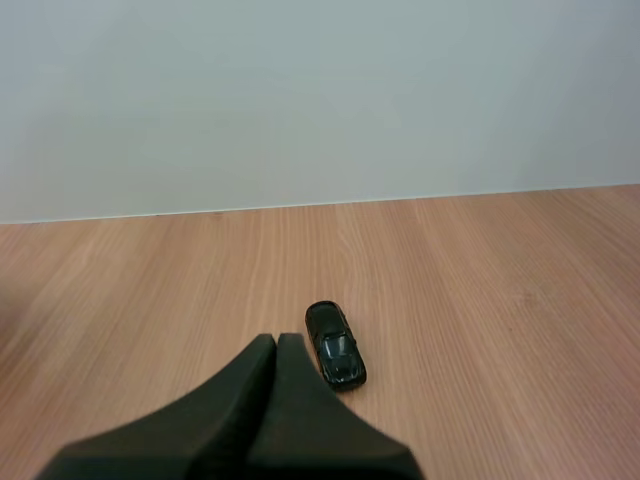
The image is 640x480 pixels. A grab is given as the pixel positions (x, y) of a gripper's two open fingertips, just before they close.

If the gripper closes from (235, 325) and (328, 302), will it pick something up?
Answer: No

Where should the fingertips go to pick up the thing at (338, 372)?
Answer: [[299, 359], [368, 340]]

